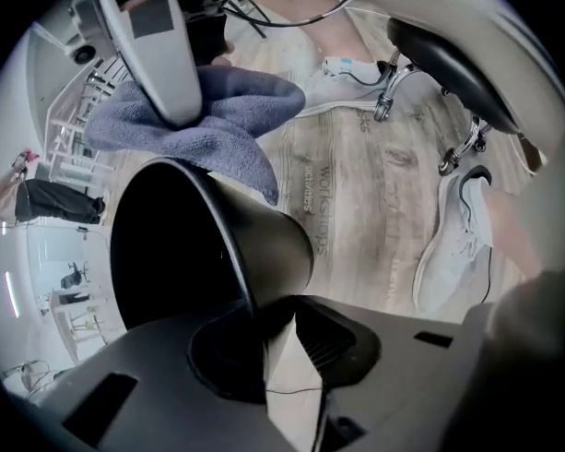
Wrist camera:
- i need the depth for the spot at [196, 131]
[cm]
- approx. 5.2 cm
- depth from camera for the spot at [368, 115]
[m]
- approx. 0.262 m
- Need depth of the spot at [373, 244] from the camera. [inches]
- approx. 9.9 in
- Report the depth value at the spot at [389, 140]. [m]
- approx. 0.248 m
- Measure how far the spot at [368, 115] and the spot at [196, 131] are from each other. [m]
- approx. 0.403 m
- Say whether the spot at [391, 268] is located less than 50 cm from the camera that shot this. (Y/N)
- Y
